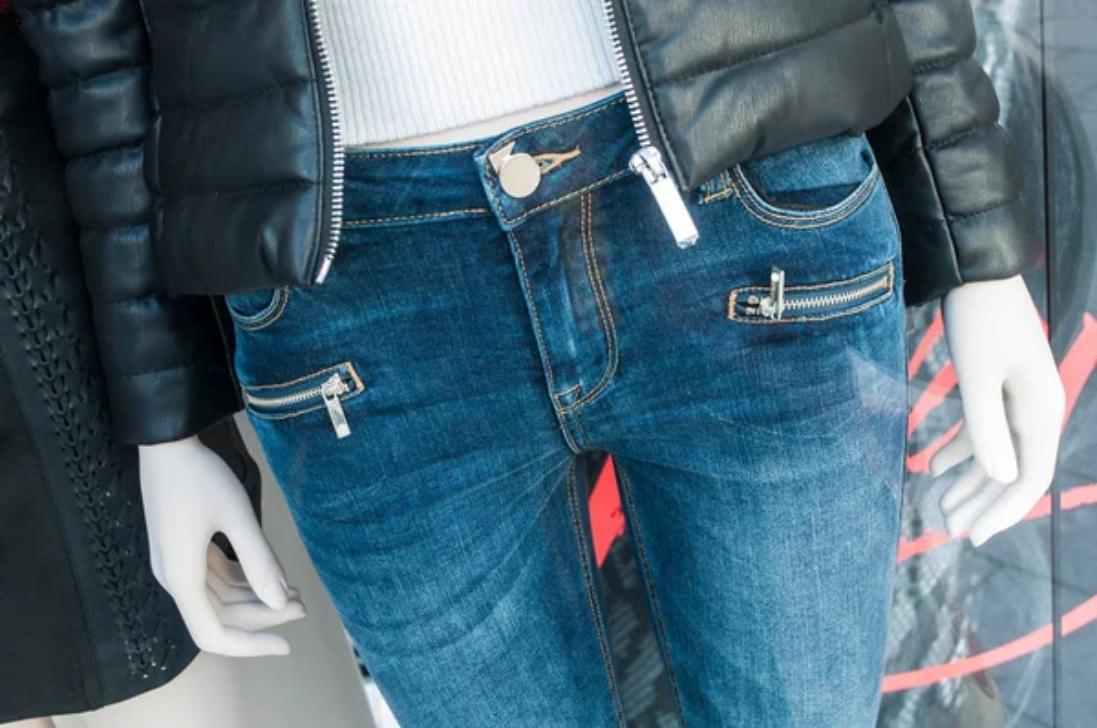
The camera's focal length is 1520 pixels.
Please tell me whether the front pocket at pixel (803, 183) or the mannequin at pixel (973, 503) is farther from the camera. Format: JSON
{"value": "mannequin"}
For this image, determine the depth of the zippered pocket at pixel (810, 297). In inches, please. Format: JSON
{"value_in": 30.2}
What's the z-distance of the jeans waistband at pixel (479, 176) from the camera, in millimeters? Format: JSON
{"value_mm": 753}
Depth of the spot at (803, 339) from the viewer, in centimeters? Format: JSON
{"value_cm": 77.6}
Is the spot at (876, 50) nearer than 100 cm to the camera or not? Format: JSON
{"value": true}
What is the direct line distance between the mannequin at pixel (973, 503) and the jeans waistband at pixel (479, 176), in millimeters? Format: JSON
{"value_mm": 371}
